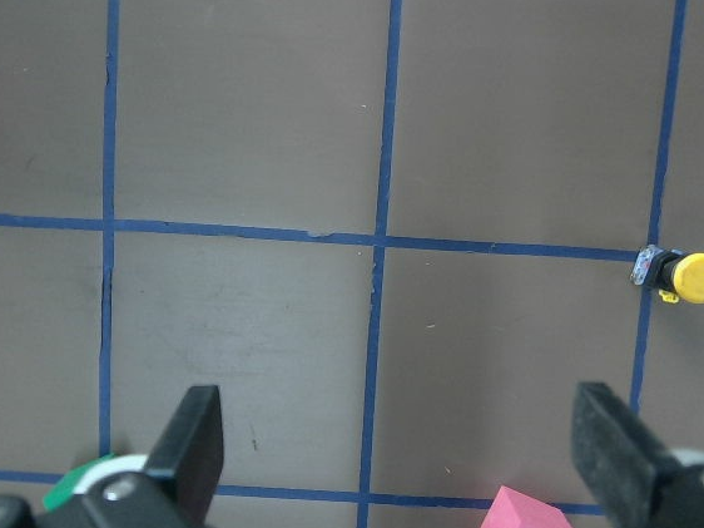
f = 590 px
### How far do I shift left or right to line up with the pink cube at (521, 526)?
11.8 centimetres right

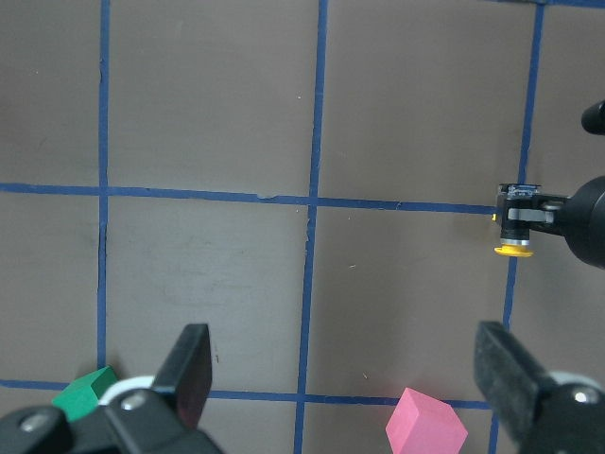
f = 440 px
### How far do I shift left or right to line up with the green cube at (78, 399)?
26.3 centimetres left

